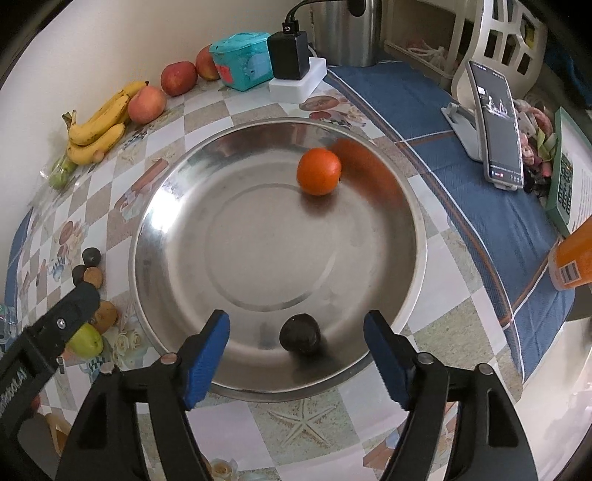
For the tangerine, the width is 3.7 cm.
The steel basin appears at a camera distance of 17.8 cm.
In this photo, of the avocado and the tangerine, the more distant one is the tangerine.
